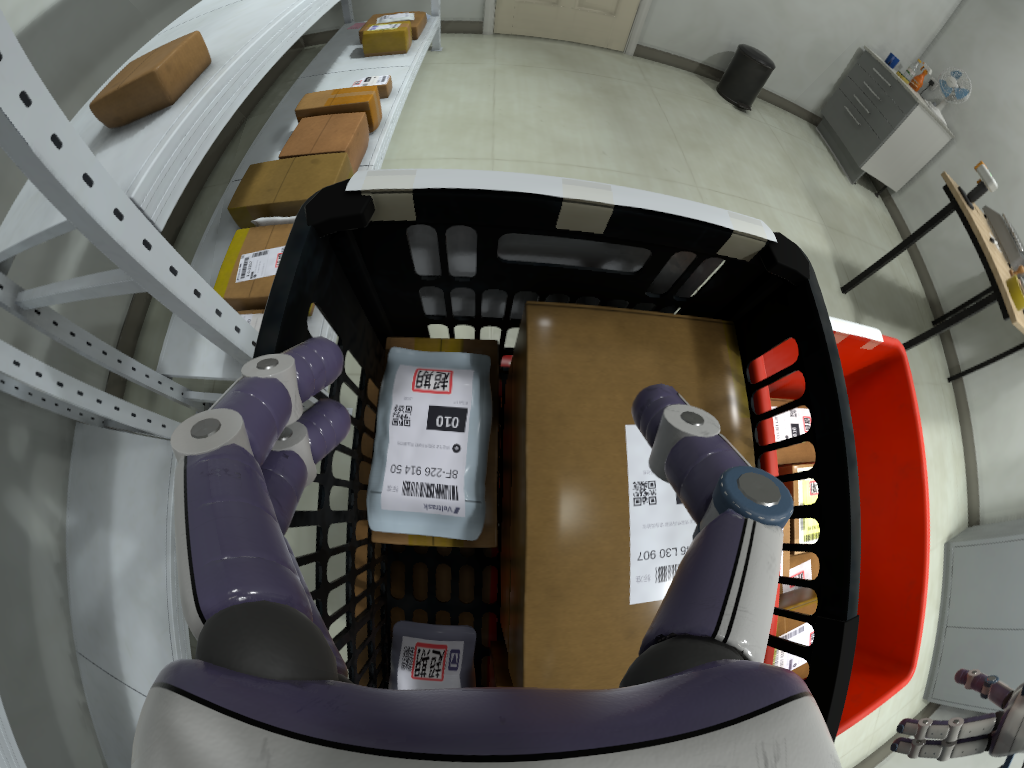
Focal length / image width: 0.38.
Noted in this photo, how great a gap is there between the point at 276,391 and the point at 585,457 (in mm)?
222

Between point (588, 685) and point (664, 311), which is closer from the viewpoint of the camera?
point (588, 685)

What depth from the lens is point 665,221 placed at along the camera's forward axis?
22.5 cm

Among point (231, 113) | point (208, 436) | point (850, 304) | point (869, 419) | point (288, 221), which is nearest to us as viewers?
point (208, 436)

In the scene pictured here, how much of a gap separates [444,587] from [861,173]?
3.01 metres

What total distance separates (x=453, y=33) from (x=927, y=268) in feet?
10.72

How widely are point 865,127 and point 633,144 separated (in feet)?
5.84

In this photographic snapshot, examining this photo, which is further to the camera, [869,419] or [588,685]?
[869,419]

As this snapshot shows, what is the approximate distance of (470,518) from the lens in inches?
12.26

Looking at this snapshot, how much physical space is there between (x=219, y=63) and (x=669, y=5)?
2355 millimetres

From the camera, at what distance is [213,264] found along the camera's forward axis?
79.5 cm

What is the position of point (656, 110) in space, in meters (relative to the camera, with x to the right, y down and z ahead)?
(0.703, -1.331, 1.495)

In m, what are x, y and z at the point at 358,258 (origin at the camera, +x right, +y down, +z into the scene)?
(-0.113, -0.092, 0.264)

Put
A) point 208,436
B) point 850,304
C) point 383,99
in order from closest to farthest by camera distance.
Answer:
point 208,436
point 383,99
point 850,304

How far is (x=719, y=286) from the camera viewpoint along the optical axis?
29.6cm

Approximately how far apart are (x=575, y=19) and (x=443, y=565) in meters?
2.56

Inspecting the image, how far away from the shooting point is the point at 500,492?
1.566 feet

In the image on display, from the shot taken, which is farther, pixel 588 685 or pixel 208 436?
pixel 588 685

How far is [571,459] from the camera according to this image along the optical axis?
0.887 ft

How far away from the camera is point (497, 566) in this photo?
449 mm

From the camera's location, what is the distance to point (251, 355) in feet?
1.56

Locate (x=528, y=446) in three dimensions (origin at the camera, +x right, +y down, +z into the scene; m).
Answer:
(0.011, 0.044, 0.271)

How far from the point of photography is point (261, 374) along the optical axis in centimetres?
8.8
